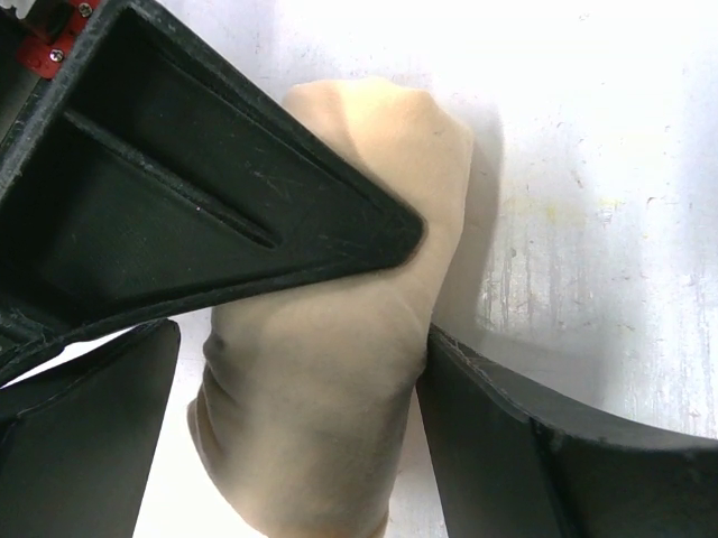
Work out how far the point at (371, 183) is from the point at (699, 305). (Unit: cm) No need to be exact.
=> They're about 8cm apart.
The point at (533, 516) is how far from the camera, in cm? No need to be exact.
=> 7cm or so.
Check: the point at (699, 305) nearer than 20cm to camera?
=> yes
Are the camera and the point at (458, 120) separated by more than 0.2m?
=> no
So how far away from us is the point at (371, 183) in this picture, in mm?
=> Somewhere near 109mm.
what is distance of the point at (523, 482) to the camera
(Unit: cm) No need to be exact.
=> The camera is 7cm from the point at (523, 482).
